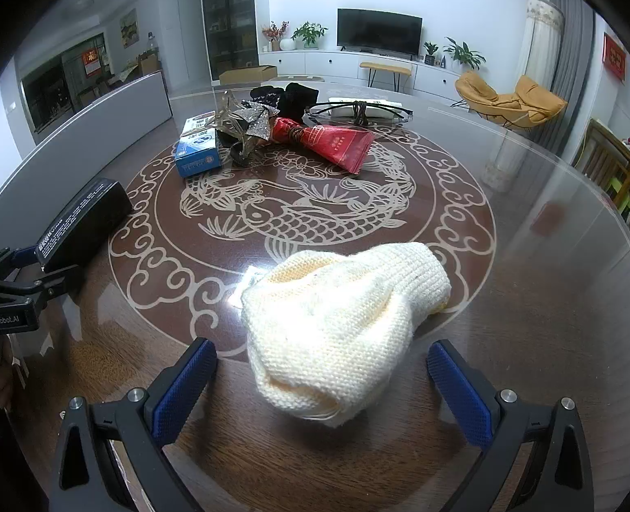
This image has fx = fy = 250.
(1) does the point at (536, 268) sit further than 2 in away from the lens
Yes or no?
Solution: yes
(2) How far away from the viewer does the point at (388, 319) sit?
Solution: 8.2 cm
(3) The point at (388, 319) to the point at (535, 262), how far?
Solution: 16.0 cm
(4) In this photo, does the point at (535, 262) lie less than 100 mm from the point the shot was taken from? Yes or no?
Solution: no
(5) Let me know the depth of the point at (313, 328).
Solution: 7.6 cm
